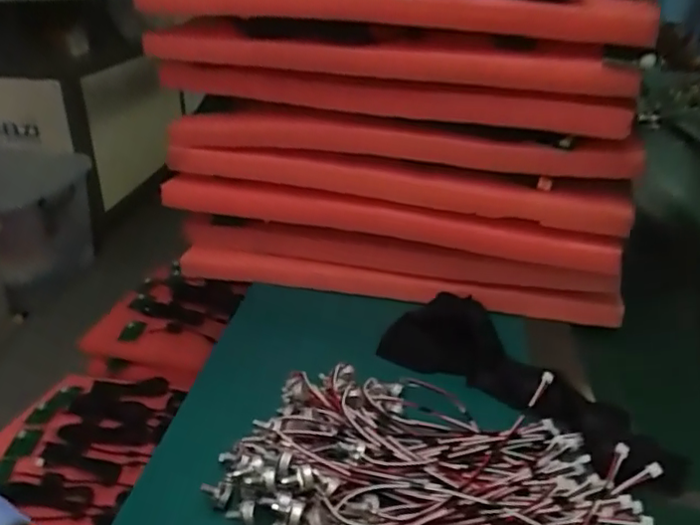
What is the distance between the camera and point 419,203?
1.976 ft

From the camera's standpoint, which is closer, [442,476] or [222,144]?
[442,476]

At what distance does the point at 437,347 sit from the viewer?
55.5 centimetres

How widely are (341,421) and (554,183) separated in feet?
0.977

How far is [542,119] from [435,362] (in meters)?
0.249

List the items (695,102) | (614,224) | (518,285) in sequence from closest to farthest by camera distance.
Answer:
(614,224) → (518,285) → (695,102)

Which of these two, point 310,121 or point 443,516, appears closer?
point 443,516

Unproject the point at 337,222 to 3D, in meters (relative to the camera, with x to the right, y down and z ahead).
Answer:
(-0.013, -0.043, 0.630)

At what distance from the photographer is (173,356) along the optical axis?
1.216 meters

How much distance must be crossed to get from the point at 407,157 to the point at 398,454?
30.4 centimetres

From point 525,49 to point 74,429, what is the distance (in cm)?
95.0

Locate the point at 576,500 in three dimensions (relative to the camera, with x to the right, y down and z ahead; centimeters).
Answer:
(15.0, 15.8, 38.9)

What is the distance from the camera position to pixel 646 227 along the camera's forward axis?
3.720 feet

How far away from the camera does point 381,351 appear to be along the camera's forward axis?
0.574 metres

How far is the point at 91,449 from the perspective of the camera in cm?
99.4

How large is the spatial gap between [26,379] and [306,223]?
1561 millimetres

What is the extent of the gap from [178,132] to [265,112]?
110 mm

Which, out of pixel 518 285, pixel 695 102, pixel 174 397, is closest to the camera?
pixel 518 285

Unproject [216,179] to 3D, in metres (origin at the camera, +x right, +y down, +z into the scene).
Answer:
(-0.151, -0.094, 0.663)

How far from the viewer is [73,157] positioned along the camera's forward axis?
2024 millimetres

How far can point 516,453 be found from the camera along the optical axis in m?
0.435

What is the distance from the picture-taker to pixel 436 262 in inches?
24.62
